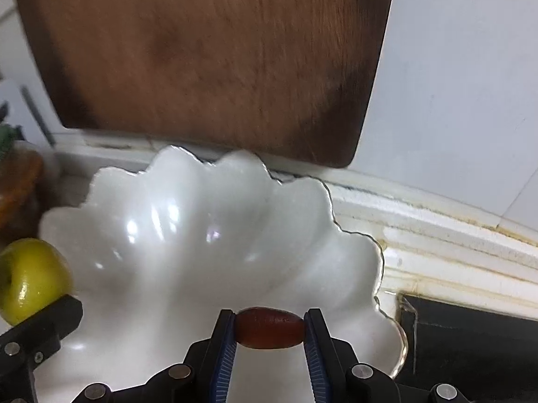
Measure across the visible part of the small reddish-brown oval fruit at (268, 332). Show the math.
Real size ≈ 1.8 cm
Edges: (267, 350), (271, 308)
Apparent size = √((271 − 267)² + (350 − 308)²) = 42 px
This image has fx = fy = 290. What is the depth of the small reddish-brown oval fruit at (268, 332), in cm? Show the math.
Distance = focal length × real size / apparent size = 290 × 1.8 / 42 = 12.4 cm
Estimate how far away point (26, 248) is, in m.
0.096
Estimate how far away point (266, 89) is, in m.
0.141
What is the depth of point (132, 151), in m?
0.266
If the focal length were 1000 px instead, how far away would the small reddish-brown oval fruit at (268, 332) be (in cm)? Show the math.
Distance = focal length × real size / apparent size = 1000 × 1.8 / 42 = 42.9 cm
